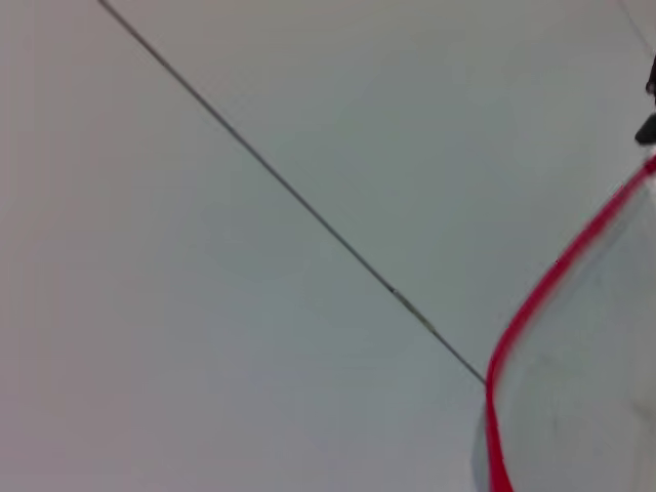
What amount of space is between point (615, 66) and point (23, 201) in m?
0.51

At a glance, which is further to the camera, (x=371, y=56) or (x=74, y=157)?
(x=371, y=56)

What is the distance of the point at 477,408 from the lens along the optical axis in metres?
0.47

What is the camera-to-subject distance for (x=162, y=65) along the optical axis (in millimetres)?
358

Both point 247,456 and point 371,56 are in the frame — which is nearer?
point 247,456

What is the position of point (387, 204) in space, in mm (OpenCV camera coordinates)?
(46, -31, 433)

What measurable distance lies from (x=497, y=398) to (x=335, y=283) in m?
0.16

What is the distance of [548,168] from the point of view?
0.52m

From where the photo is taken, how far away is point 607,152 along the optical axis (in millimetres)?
563

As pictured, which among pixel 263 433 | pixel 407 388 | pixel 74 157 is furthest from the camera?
pixel 407 388

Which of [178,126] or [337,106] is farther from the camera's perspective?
[337,106]

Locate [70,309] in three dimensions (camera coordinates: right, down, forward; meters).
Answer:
(-0.134, 0.032, 0.336)

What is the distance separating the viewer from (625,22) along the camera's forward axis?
0.58 metres

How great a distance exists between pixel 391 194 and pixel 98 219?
19.5cm

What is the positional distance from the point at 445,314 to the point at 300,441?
0.14m

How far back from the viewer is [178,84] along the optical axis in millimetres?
363

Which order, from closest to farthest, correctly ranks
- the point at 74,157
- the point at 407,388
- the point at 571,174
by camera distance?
the point at 74,157 → the point at 407,388 → the point at 571,174

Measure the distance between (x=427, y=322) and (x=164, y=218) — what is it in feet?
0.66

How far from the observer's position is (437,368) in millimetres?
451

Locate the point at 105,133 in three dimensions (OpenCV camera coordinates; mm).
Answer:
(-118, -63, 344)

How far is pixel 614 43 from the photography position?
57.3cm

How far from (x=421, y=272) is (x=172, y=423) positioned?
198 mm

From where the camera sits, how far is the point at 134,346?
351 mm
